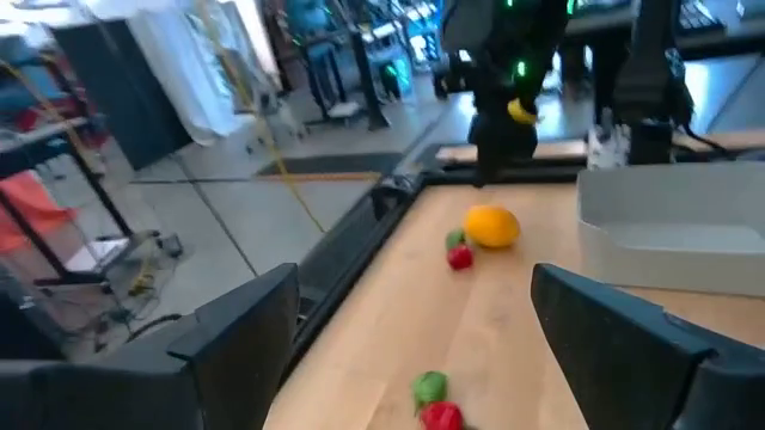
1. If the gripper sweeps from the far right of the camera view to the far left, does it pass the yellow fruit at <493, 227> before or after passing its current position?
Before.
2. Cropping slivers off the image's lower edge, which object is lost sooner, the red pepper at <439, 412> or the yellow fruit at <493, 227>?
The red pepper.
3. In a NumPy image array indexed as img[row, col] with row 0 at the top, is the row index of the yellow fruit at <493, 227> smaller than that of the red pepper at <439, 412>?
Yes.
